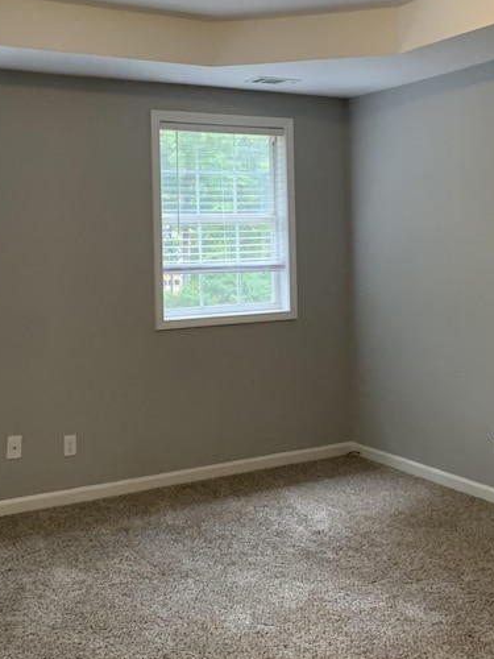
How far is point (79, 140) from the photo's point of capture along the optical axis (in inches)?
177

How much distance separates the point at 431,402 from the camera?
15.9ft

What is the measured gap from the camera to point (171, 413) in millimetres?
4891

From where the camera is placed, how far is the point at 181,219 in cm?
490

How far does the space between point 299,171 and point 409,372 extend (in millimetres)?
1476

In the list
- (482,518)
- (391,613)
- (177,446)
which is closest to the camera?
(391,613)

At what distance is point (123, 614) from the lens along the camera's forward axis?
323 cm

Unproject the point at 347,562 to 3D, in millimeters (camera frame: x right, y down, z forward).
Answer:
(448, 1031, 3682)

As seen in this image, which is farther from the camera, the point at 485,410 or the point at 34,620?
the point at 485,410

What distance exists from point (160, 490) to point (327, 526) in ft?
3.68

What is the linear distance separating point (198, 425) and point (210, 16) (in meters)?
2.40

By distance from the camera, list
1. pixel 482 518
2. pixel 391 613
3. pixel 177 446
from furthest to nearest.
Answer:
pixel 177 446 > pixel 482 518 > pixel 391 613

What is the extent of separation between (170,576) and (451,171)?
2671 mm

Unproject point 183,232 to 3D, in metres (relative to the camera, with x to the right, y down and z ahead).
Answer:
(-0.39, -0.60, 4.93)

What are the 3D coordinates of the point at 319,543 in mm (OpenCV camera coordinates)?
(345, 1010, 3911)

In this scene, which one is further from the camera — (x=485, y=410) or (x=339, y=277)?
(x=339, y=277)

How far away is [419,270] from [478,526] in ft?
5.10

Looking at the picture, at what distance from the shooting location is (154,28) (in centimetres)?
408

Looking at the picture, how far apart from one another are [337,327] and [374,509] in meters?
1.46

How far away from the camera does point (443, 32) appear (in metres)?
3.74

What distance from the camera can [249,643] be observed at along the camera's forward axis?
2.98 meters

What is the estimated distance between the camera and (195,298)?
502cm
